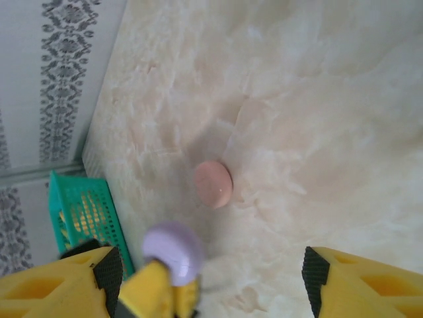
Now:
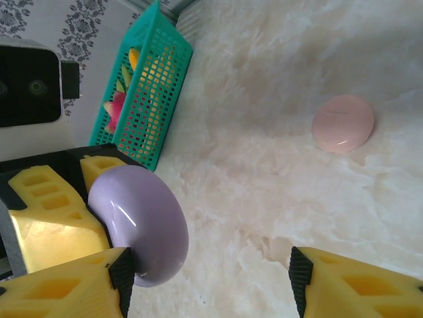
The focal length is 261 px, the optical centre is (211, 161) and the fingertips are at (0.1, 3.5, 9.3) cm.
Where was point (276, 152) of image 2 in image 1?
[198, 224]
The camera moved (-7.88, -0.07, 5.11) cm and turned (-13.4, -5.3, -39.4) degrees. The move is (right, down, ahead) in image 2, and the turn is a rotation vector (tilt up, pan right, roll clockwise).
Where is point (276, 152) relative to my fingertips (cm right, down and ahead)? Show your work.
In image 1: (198, 224)
Lens distortion: small
Without the rotation = (198, 224) rotated by (13.4, 5.3, 39.4) degrees = (204, 152)
Disparity in x = 204 - 276 = -72 px
Pixels from centre = 204 - 211 = -7 px
Depth = (focal length * move right - pixels from centre * move ahead) / disparity = (261 * (-7.88) - (-7) * 5.11) / (-72) = (-2056.68 - (-35.77)) / (-72) = -2020.91 / (-72) = 28.1 cm
Right of the camera = (x - centre x) * depth / focal length = (276 - 211) * 28.1 / 261 = 7.0 cm
Down from the camera = (y - centre y) * depth / focal length = (152 - 161) * 28.1 / 261 = -1.0 cm
Offset = (right, down, depth) - fingertips = (7.0, -1.0, 28.1) - (0.1, 3.5, 9.3) = (6.9, -4.5, 18.8) cm
Between the fingers? no
